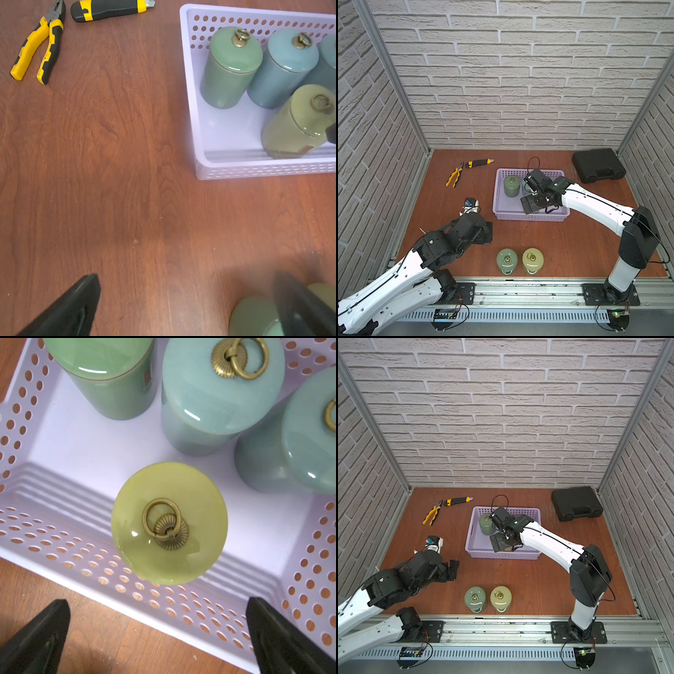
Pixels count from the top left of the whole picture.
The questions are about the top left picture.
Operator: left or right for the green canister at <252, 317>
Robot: right
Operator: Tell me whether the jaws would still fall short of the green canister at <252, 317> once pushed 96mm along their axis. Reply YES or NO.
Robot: NO
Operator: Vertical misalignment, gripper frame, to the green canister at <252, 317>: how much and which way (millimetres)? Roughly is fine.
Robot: 138mm down
